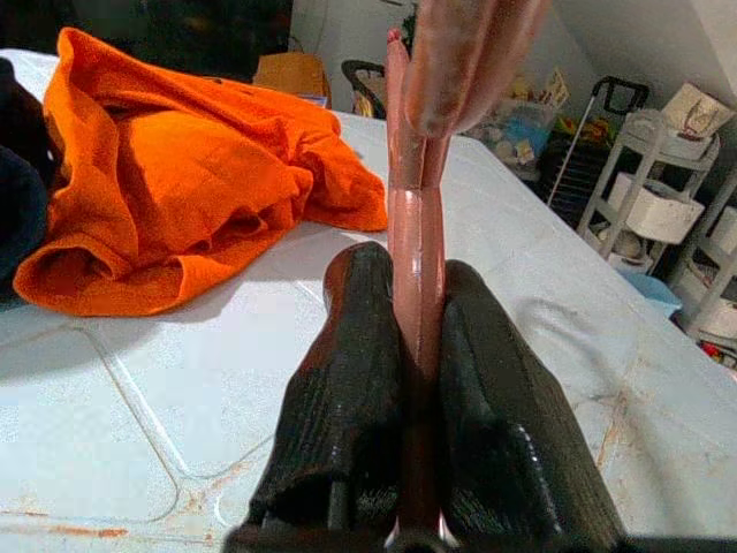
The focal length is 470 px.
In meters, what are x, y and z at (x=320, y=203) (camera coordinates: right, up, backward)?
(-0.037, 0.051, -0.349)

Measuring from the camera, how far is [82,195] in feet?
0.711

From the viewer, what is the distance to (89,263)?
0.756 feet

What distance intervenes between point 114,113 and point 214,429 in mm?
202

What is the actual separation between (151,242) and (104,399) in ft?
0.331

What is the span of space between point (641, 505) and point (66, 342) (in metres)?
0.243

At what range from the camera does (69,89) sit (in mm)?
241

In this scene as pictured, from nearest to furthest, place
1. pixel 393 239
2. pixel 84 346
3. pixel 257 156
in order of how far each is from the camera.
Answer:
pixel 393 239 → pixel 84 346 → pixel 257 156

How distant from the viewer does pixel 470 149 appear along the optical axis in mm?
703

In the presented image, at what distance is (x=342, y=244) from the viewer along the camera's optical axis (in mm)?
325

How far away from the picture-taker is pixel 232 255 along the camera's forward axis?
27.6 cm

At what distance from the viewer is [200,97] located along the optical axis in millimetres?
306

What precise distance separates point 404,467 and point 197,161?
9.53 inches

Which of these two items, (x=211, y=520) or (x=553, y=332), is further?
(x=553, y=332)

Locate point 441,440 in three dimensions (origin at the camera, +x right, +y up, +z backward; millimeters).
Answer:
(10, -25, -68)

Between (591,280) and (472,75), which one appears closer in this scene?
(472,75)

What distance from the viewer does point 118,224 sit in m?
0.230

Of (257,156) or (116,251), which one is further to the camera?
(257,156)

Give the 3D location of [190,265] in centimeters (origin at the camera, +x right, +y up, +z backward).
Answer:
(-8.8, 0.3, -22.9)

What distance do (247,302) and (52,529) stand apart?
0.129m

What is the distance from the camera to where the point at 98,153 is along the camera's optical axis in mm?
234

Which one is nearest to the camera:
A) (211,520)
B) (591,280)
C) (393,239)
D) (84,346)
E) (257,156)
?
(393,239)

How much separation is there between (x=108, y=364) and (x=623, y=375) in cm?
25.9
